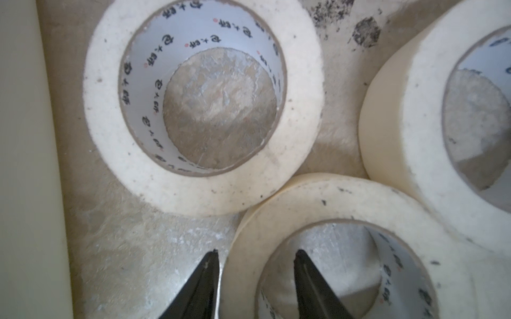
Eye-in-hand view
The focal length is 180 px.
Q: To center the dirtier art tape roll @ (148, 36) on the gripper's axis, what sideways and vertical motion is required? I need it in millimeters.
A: 53 millimeters to the left / 99 millimeters up
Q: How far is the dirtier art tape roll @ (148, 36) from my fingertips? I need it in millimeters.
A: 120 millimeters
